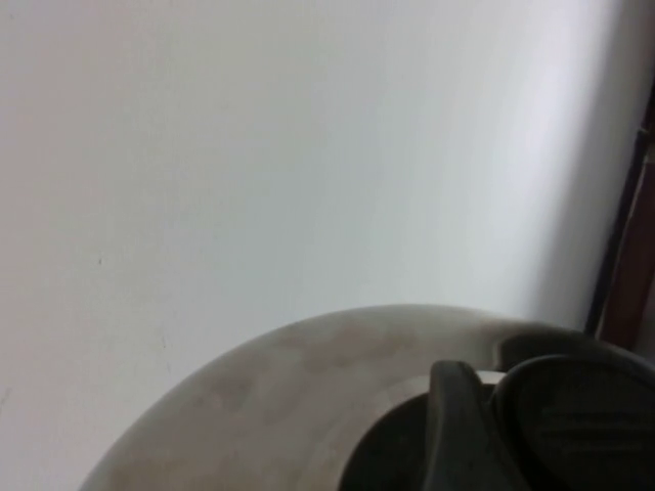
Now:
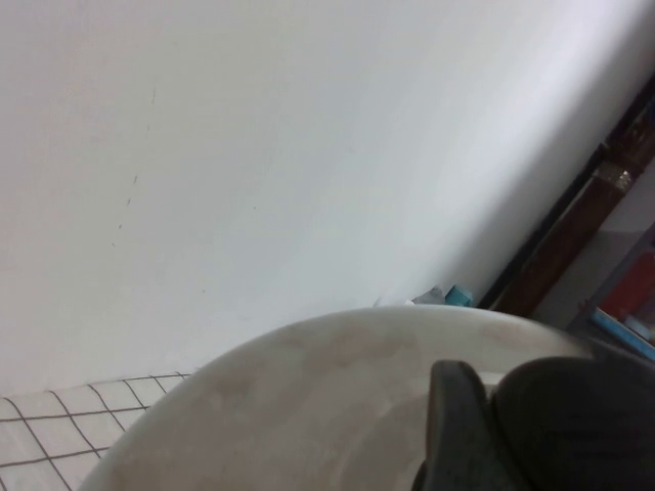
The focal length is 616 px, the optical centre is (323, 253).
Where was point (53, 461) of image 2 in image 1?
out of view
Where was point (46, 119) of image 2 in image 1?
[79, 395]
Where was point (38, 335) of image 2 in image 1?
out of view
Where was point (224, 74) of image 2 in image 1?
[212, 287]
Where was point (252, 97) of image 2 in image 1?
[244, 290]
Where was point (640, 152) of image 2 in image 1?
out of view
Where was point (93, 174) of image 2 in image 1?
[134, 414]
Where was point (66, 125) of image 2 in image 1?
[96, 391]
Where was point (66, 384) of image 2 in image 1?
out of view
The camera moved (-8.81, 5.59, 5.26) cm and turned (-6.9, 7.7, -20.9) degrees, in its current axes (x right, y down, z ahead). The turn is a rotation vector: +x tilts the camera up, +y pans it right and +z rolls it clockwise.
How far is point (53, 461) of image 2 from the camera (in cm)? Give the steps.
Same point in image 1: out of view, so can't triangulate
Estimated depth ≈ 52.0 cm
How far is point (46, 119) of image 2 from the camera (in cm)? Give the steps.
Same point in image 1: (79, 395)
Lens distortion: small
With the camera's turn undone = (79, 395) rotated by (6.9, -7.7, 20.9) degrees = (-42, 211)
Shift in y = 211 - 119 = 92 px
Pixels from centre = 211 - 253 = -42 px
Depth = (focal length × move down - pixels from centre × move ahead) / shift = (616 × 5.59 - (-42) × 5.26) / 92 = (3443.44 - (-220.92)) / 92 = 3664.36 / 92 = 39.8 cm
